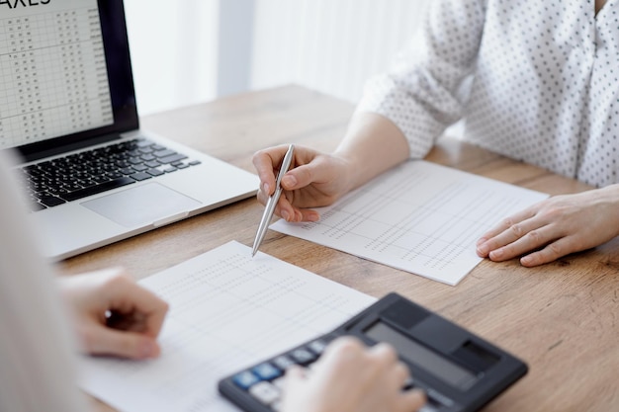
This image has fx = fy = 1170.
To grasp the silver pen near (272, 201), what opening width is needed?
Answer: approx. 0.01 m
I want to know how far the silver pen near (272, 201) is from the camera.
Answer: approx. 1.27 m
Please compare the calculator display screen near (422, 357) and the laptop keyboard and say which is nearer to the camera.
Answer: the calculator display screen
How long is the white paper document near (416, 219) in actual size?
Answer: approx. 0.32 m
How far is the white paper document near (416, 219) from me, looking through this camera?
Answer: approx. 1.32 m
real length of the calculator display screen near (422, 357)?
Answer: approx. 0.10 m
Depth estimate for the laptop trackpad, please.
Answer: approx. 1.28 m
